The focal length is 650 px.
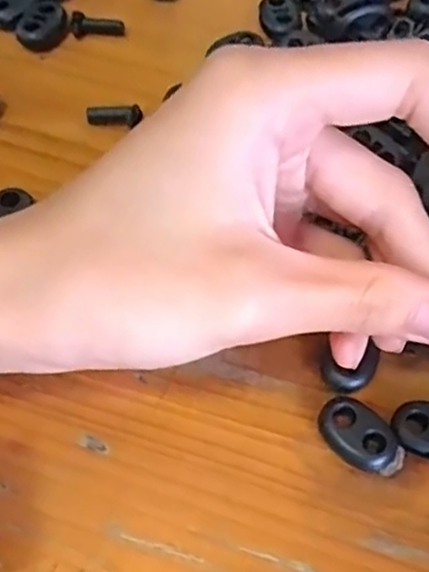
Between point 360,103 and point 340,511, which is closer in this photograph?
point 360,103

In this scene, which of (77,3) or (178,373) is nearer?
(178,373)

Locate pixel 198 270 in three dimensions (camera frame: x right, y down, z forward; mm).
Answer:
(-3, -3, 133)

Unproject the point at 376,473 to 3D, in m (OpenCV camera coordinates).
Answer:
(0.043, 0.050, 0.165)

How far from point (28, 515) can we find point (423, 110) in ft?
0.444

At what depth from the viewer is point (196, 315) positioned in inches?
5.27

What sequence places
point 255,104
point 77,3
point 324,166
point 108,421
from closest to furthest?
point 255,104 < point 324,166 < point 108,421 < point 77,3

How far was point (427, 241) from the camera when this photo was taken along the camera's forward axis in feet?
0.500

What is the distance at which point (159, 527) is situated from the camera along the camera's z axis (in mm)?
160

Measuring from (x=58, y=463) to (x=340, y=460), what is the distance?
0.075 meters

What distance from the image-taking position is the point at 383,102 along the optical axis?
0.464 feet

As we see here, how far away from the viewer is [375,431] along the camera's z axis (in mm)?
164

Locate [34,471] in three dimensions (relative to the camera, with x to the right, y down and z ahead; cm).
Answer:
(-4.8, 4.9, 16.9)

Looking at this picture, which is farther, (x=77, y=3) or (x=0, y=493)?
(x=77, y=3)

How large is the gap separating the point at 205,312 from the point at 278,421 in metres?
0.055

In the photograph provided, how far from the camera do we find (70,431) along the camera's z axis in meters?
0.174

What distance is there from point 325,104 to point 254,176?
21mm

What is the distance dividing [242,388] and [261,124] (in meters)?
0.077

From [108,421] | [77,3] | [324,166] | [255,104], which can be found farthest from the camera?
[77,3]

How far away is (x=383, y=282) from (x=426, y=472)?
60mm

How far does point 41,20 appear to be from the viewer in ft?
0.838

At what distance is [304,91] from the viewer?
13.5cm

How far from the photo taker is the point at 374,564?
0.153m
